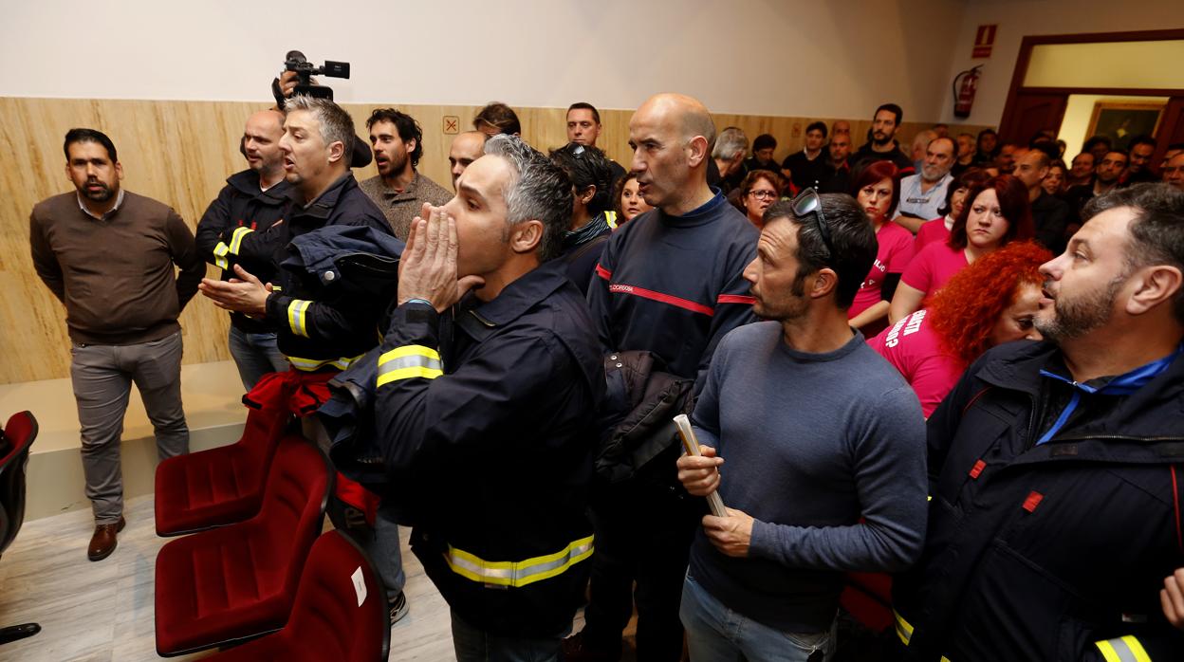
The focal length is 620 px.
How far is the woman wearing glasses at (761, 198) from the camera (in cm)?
376.0
